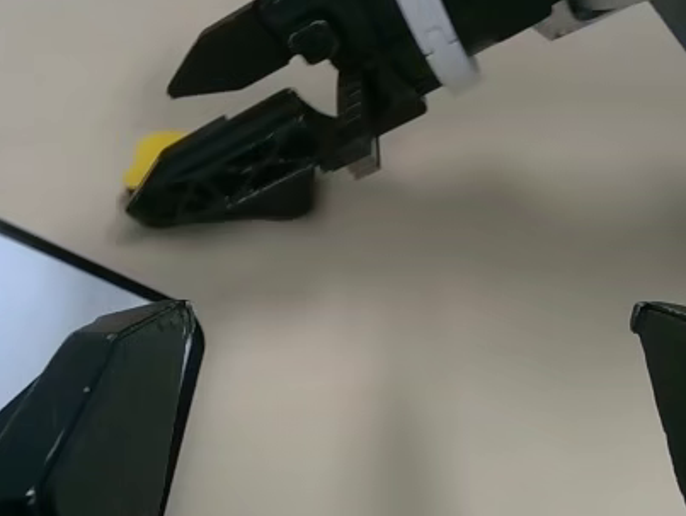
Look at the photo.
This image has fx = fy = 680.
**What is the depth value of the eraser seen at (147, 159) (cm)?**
Its depth is about 26.5 centimeters.

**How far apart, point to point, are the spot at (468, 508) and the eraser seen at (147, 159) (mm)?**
Straight line: 176 millimeters.

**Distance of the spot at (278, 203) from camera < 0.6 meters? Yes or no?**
yes

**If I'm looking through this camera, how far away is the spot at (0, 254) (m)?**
Depth: 0.192 meters.

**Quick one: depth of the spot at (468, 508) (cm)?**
The spot at (468, 508) sits about 17.8 centimeters away.

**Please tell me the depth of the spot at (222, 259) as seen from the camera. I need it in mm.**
250 millimeters, roughly.

